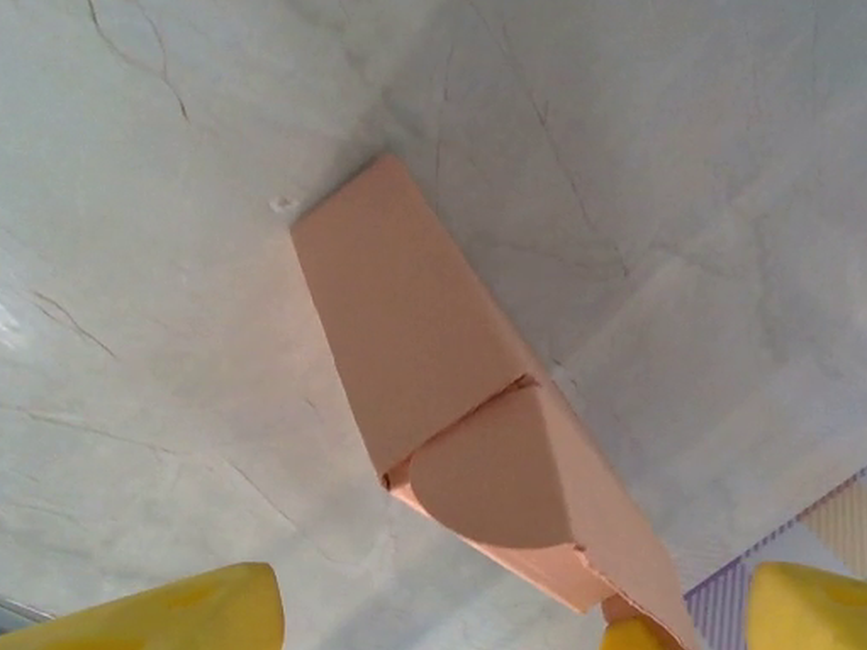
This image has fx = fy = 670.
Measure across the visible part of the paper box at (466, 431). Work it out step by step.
Actual size ≈ 16.7 cm
Edges: (314, 209), (588, 608)
Size in pixels = √((588 − 314)² + (608 − 209)²) = 484 px
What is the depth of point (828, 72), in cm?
28.9
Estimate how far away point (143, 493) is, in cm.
24.6
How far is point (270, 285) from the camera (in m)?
0.219
